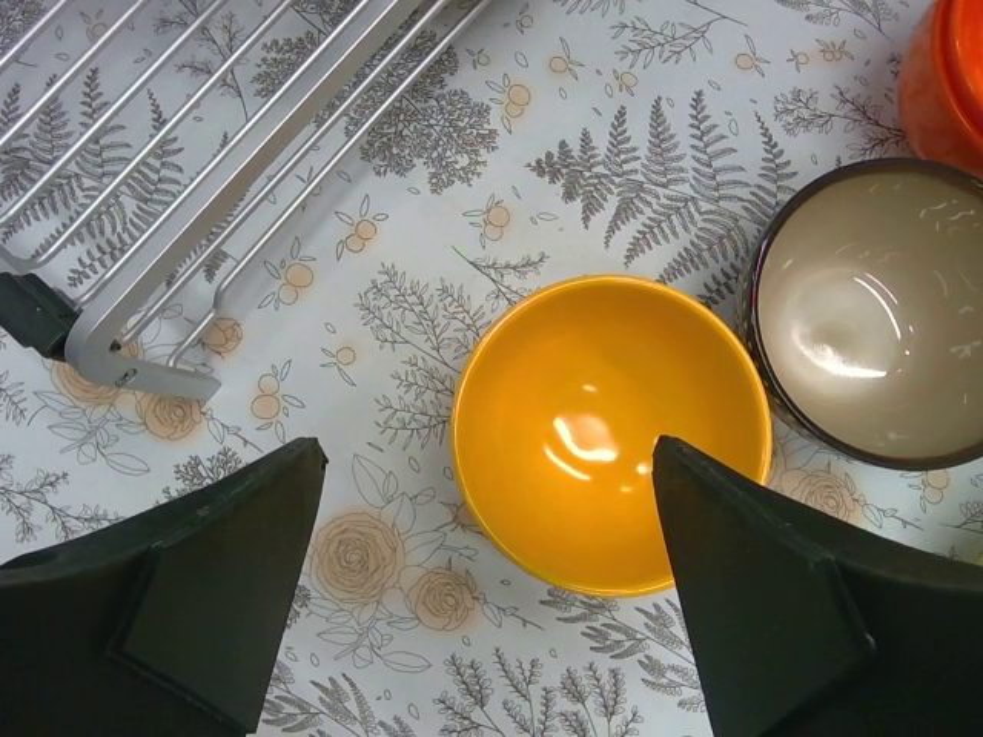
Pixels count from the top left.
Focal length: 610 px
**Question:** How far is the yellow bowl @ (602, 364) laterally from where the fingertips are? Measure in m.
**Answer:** Just about 0.05 m right.

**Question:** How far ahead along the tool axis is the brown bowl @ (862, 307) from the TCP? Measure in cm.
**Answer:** I'd say 11 cm.

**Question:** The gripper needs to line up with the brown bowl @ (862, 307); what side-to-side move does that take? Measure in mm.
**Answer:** Something like 165 mm right.

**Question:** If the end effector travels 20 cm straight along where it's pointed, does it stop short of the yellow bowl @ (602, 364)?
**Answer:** No.

